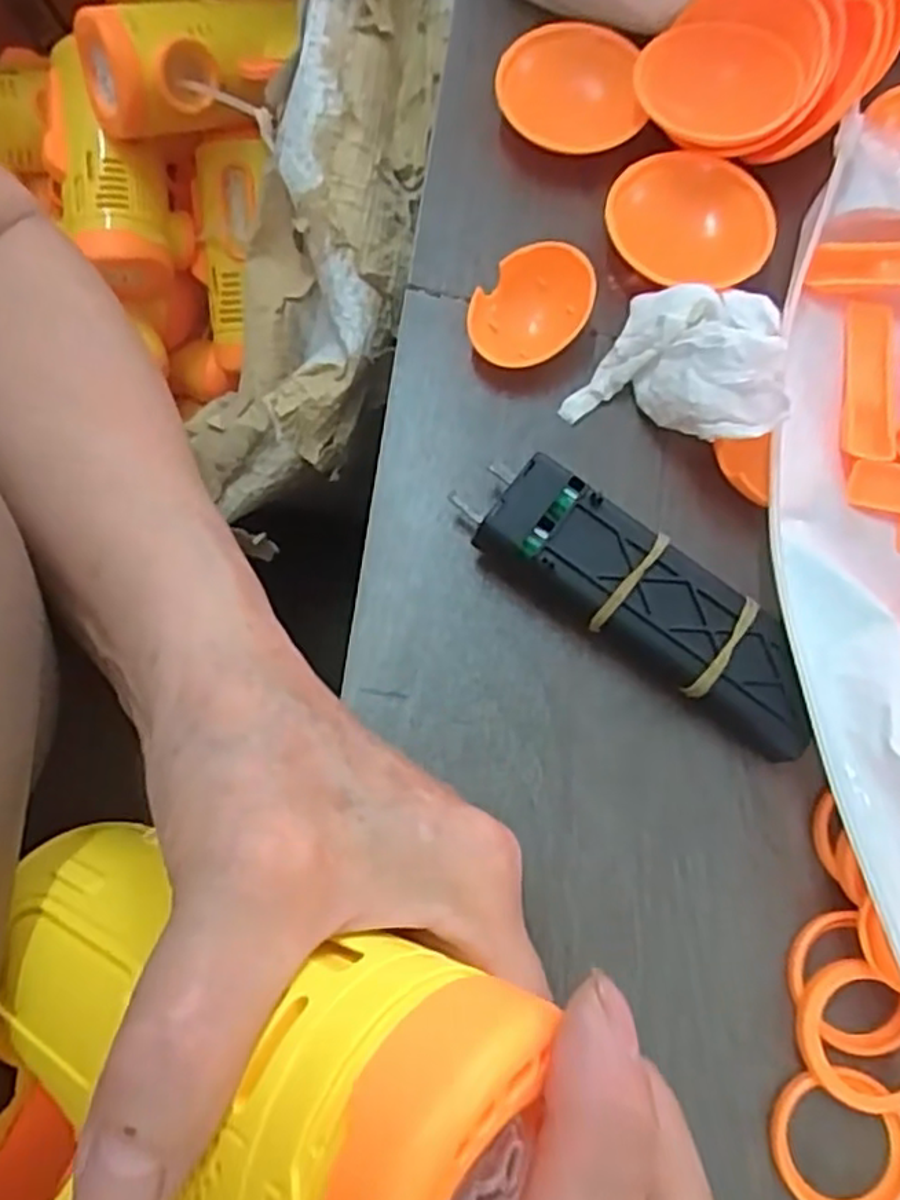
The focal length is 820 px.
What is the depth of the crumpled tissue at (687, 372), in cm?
25.3
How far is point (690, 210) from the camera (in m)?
0.265
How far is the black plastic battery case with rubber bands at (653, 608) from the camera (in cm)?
23.8
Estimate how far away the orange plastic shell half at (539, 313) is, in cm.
26.6
